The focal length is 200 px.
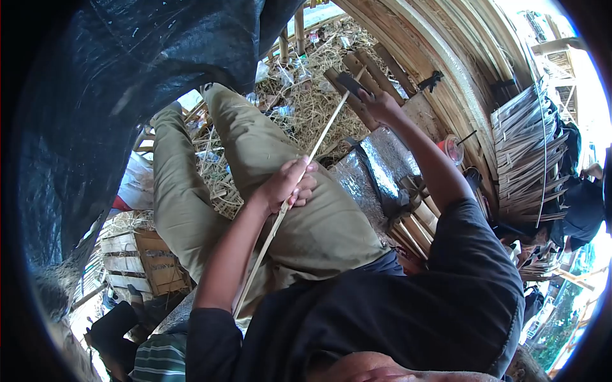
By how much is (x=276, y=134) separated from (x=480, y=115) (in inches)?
25.01

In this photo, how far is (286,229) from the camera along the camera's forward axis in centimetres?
38.6

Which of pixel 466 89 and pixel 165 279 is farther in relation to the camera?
pixel 165 279

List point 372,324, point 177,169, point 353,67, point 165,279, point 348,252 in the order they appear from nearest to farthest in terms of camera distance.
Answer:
point 372,324, point 348,252, point 177,169, point 353,67, point 165,279

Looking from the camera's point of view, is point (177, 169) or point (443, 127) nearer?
point (177, 169)

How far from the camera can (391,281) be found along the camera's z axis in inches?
10.56

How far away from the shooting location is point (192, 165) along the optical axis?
510 millimetres

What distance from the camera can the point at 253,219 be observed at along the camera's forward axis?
350mm

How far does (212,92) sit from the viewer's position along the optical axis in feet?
1.642

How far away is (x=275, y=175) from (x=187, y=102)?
1.213 m

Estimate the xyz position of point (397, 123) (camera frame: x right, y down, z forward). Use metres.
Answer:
(0.177, -0.148, 0.402)

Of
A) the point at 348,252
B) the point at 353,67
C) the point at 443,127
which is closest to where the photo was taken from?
the point at 348,252

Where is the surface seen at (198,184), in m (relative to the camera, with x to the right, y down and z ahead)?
(-0.360, -0.016, 0.508)

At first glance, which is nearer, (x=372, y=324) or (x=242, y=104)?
(x=372, y=324)

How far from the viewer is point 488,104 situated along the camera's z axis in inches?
16.06

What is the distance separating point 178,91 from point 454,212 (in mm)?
756

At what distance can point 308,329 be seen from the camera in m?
0.220

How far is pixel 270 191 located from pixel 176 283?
41.62 inches

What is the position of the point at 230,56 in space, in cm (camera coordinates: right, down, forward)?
(-19.6, -29.3, 32.6)

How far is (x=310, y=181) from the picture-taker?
38.5 cm

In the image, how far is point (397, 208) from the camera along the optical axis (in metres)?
0.574

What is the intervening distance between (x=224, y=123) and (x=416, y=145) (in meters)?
0.478

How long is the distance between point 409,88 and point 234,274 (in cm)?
72.5
